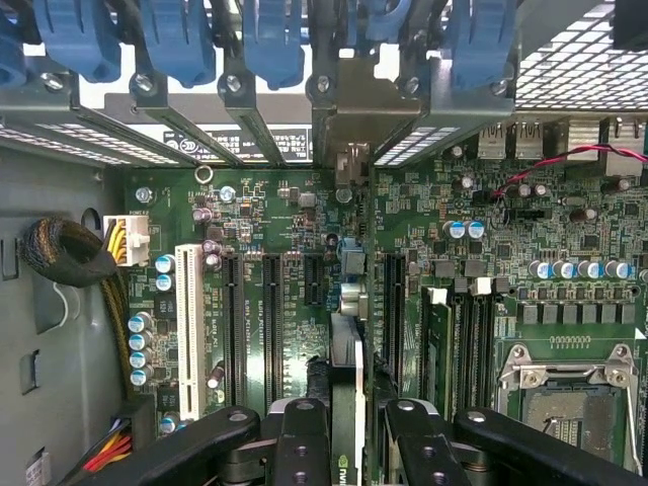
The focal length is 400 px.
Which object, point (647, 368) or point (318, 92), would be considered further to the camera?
point (647, 368)

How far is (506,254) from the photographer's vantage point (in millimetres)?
204

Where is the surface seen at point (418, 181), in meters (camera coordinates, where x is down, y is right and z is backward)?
(-0.033, 0.048, -0.202)

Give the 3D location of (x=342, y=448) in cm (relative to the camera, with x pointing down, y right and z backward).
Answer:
(6.7, 0.7, -13.3)

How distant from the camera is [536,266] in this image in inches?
7.93

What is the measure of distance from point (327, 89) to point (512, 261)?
0.156 meters

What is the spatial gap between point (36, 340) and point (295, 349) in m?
0.111

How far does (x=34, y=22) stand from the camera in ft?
0.275

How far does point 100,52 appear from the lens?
0.079 meters

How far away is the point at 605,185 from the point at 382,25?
0.179 m

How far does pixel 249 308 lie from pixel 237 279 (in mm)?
16

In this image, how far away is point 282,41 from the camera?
7.8 cm

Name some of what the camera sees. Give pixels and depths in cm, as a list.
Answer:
- gpu (346, 354): 13.9 cm
- processor socket (567, 406): 21.1 cm
- green motherboard (274, 213): 20.1 cm
- pale metal bracket (351, 112): 9.4 cm

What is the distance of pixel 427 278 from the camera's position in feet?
0.673

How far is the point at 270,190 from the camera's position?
0.657 ft

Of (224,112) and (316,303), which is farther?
(316,303)

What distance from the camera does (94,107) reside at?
9.8 cm

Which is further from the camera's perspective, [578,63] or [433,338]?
[433,338]
